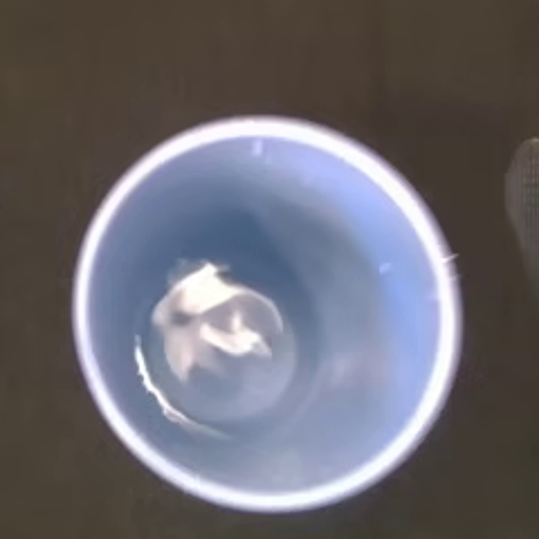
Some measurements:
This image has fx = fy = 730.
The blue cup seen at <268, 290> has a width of 0.079 m.
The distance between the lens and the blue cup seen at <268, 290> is 0.243 m.
